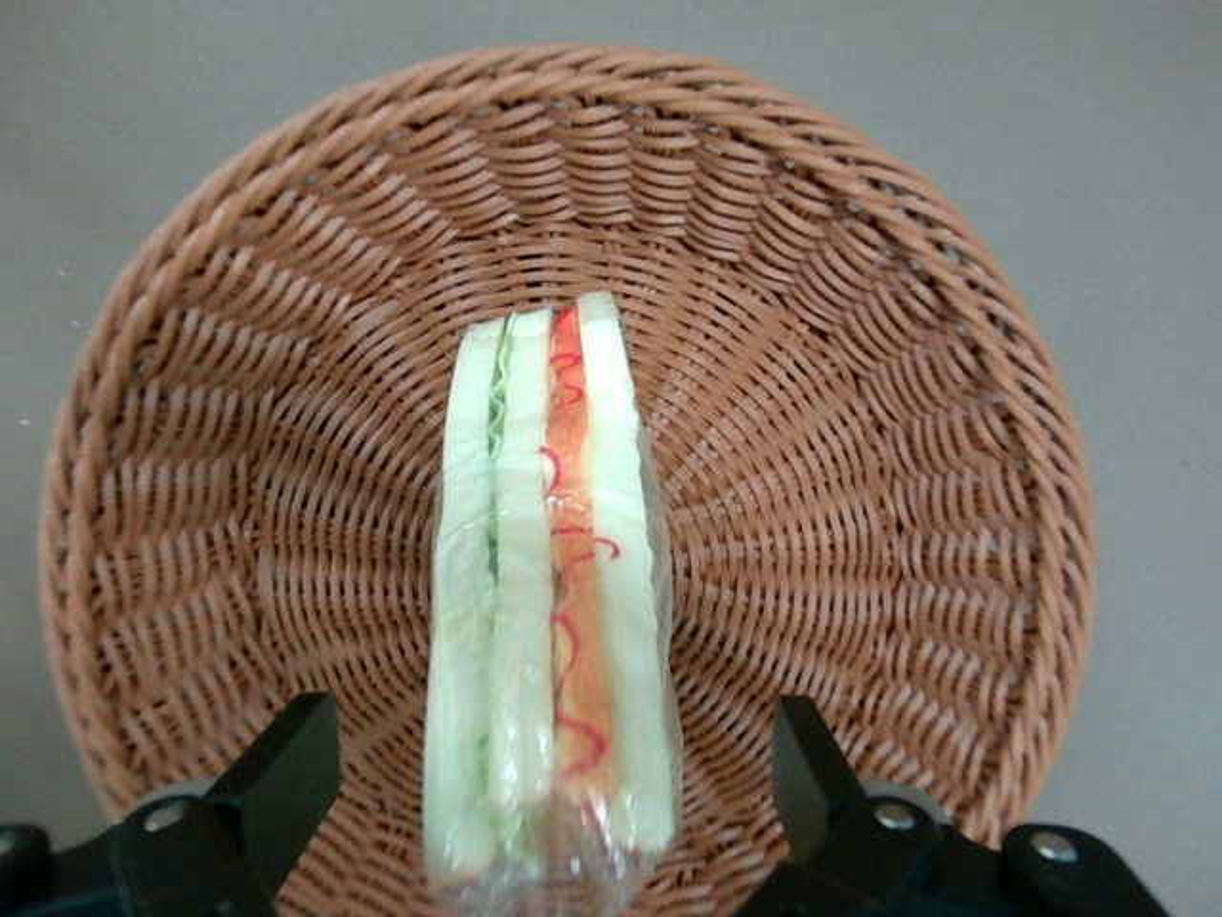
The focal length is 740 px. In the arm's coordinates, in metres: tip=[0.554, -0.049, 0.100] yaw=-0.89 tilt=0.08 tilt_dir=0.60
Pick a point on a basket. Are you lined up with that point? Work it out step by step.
Basket: pixel (860, 480)
Where the gripper would land: (561, 705)
Offset right in the picture ≈ 0.093 m
Offset up in the picture ≈ 0.040 m
Picture right, in the arm's axes = (cos(yaw), sin(yaw)) = (cos(-0.89), sin(-0.89)) = (0.629, -0.777)
Picture up, in the arm's axes = (-sin(yaw), cos(yaw)) = (0.777, 0.629)
Move = offset right * picture right + offset up * picture up = 0.093 * (0.629, -0.777) + 0.040 * (0.777, 0.629) = (0.090, -0.047) m
Goal = tip + move = (0.554, -0.049) + (0.090, -0.047) = (0.644, -0.096) m
Distance to move = sqrt(0.090^2 + (-0.047)^2) = 0.102 m
Lined up (within 0.02 m)? 0.102 >= 0.02, so no
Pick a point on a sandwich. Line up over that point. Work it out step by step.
Sandwich: pixel (556, 575)
Where the gripper would land: (561, 705)
Offset right in the picture ≈ 0.000 m
Offset up in the picture ≈ 0.031 m
Picture right, in the arm's axes = (cos(yaw), sin(yaw)) = (cos(-0.89), sin(-0.89)) = (0.629, -0.777)
Picture up, in the arm's axes = (-sin(yaw), cos(yaw)) = (0.777, 0.629)
Move = offset right * picture right + offset up * picture up = 0.000 * (0.629, -0.777) + 0.031 * (0.777, 0.629) = (0.024, 0.019) m
Goal = tip + move = (0.554, -0.049) + (0.024, 0.019) = (0.578, -0.030) m
Distance to move = sqrt(0.024^2 + 0.019^2) = 0.031 m
Lined up before moving (within 0.02 m)? 0.031 >= 0.02, so no
